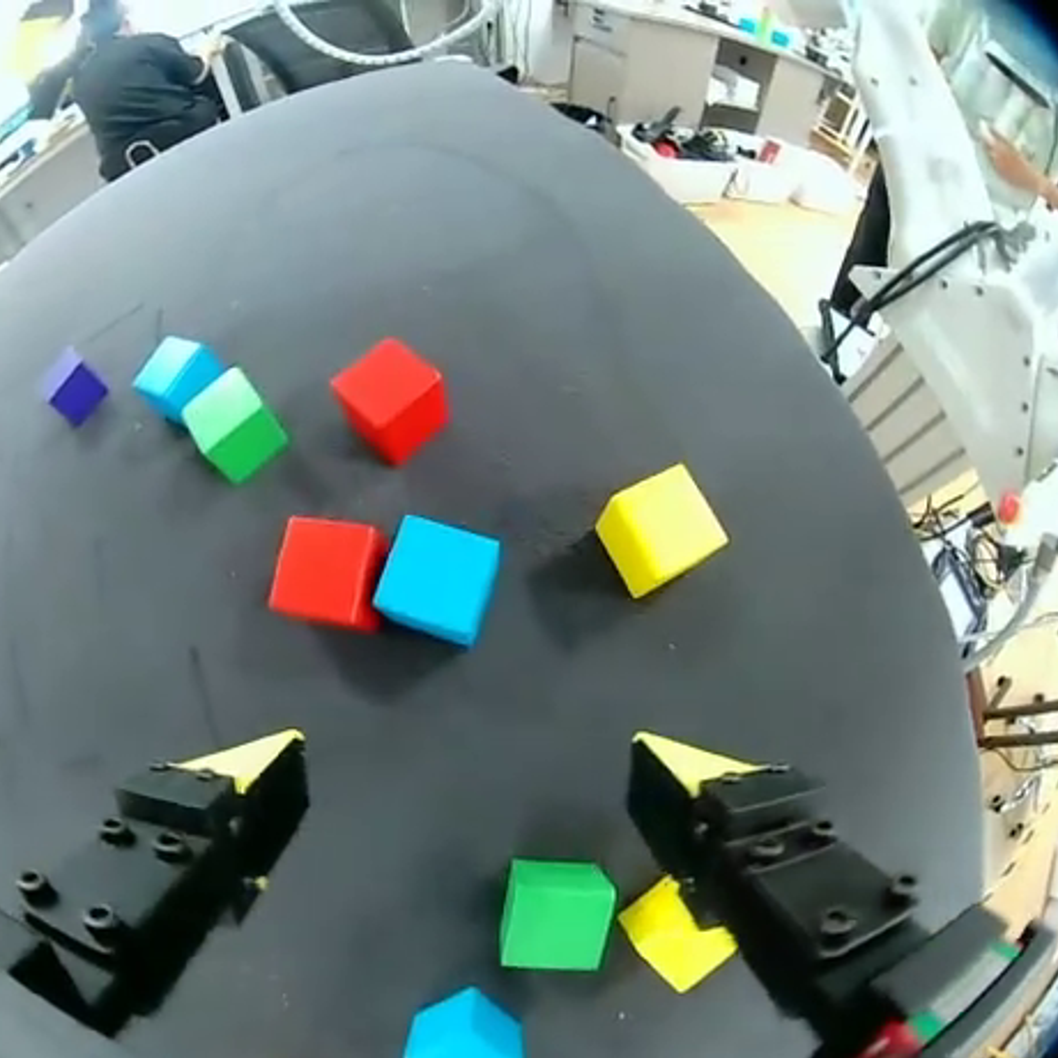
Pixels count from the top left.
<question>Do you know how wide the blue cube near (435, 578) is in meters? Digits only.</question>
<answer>0.03</answer>
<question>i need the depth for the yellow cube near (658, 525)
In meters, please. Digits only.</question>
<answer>0.14</answer>
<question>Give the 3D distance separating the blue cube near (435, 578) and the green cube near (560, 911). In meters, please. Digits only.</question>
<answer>0.11</answer>
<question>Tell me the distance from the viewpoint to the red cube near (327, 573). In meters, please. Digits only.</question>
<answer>0.14</answer>
